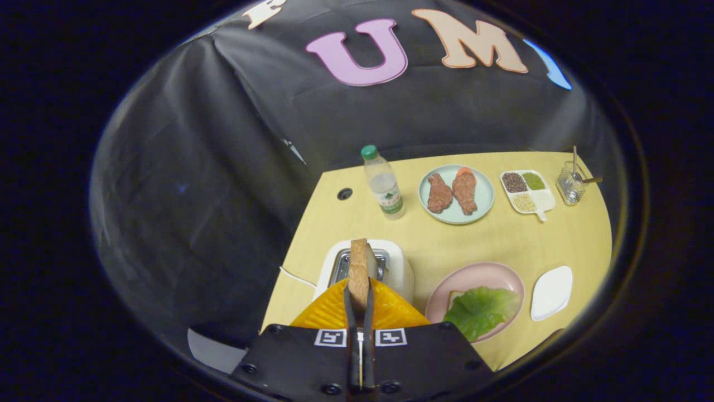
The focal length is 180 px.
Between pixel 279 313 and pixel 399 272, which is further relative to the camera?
pixel 279 313

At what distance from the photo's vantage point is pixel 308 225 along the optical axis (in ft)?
1.936

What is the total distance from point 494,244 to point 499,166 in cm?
33.3

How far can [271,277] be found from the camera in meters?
0.726

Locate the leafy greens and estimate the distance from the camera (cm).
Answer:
[482, 309], 23.6 cm

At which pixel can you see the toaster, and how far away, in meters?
(391, 262), 0.234 meters

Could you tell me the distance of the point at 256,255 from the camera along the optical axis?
667 millimetres

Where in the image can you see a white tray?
[552,293]

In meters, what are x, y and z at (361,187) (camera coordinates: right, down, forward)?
(-0.001, -0.080, 0.632)

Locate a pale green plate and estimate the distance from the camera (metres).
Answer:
(485, 195), 0.412 metres

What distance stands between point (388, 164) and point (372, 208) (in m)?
0.210

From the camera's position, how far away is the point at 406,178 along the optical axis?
0.589m

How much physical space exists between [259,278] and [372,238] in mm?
587

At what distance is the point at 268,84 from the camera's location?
0.487 meters

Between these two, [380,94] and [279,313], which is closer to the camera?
[279,313]

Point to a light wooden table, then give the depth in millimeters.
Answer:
[502, 240], 332 millimeters

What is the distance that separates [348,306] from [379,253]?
156 mm

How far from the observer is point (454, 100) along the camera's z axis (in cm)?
47.4

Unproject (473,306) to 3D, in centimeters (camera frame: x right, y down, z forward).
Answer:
(21.4, 21.6, 25.0)

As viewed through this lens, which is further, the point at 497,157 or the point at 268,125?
the point at 268,125

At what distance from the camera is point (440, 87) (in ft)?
1.475

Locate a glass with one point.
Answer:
(570, 187)

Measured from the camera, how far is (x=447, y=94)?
0.461m
